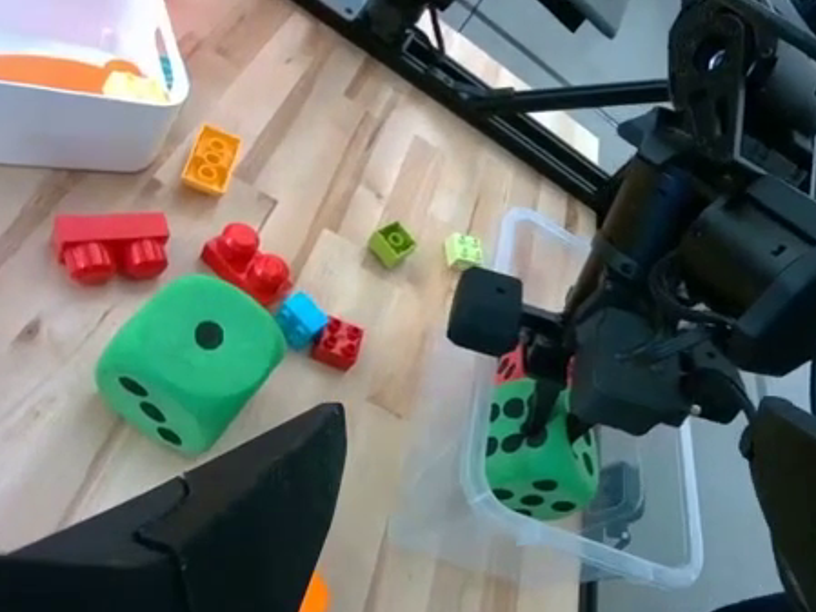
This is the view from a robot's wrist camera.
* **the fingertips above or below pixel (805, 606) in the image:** Above.
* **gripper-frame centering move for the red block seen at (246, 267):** Left: 19.6 cm, down: 5.7 cm.
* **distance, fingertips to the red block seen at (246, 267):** 38.9 cm.
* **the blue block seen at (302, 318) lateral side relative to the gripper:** Left.
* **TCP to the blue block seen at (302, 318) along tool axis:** 31.3 cm.
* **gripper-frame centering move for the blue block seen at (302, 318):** Left: 15.1 cm, down: 9.1 cm.
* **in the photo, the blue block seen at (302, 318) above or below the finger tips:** Above.
